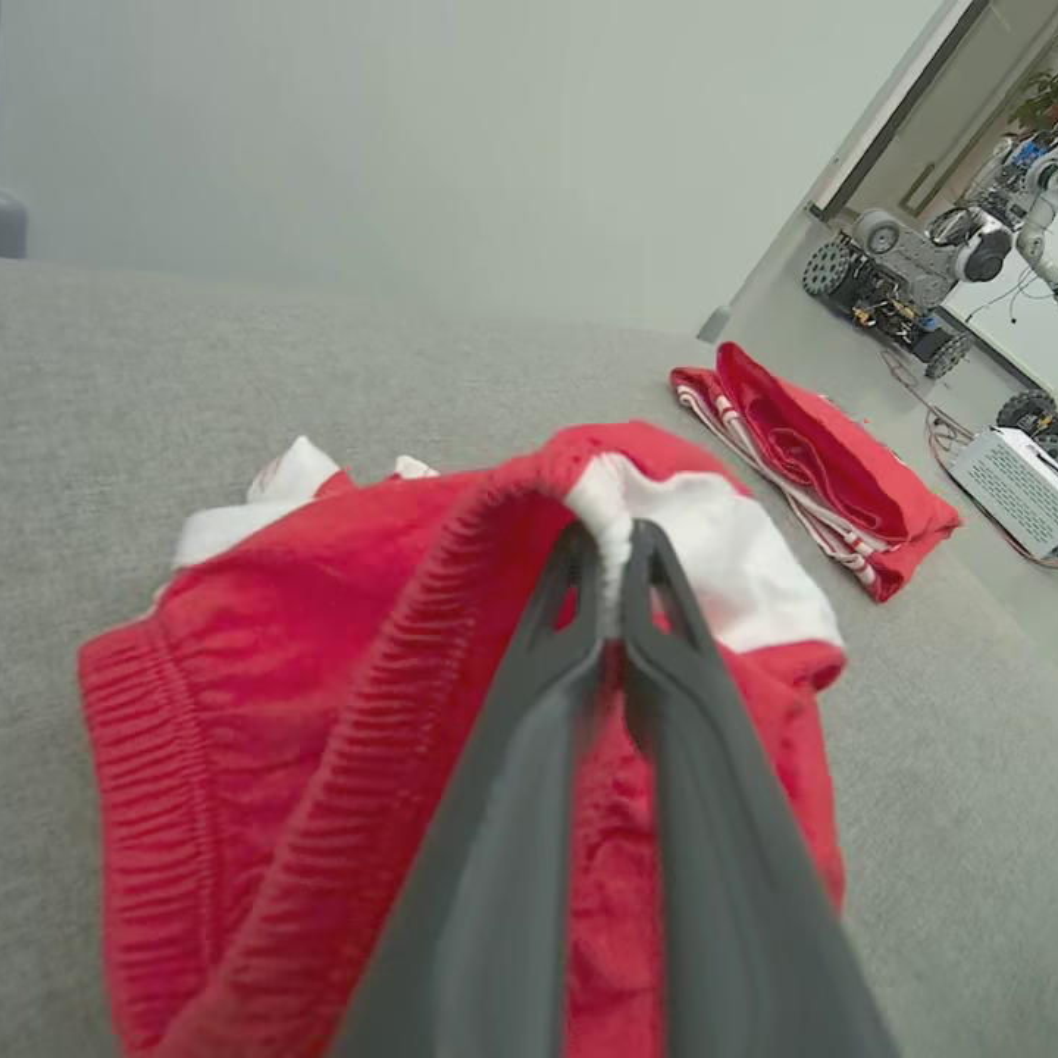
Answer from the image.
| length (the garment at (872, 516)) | 18 cm |
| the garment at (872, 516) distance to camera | 40 cm |
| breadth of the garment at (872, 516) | 6 cm |
